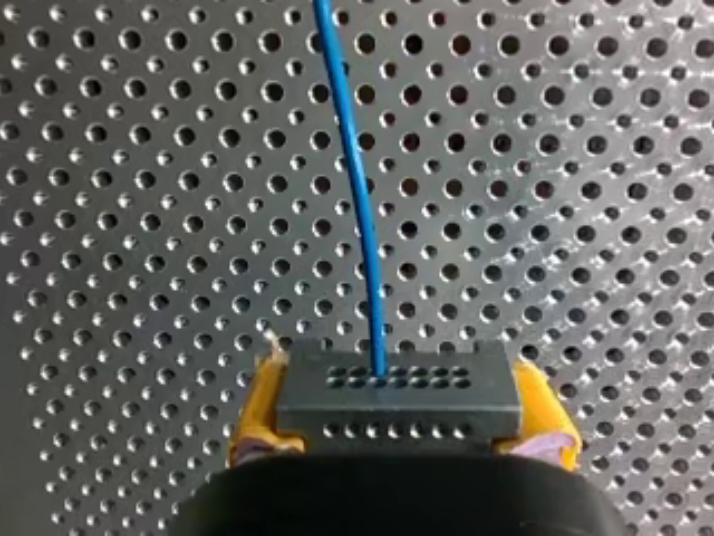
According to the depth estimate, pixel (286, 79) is 29 cm from the camera.
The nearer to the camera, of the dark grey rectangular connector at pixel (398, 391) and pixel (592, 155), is the dark grey rectangular connector at pixel (398, 391).
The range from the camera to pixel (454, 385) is 11 cm.
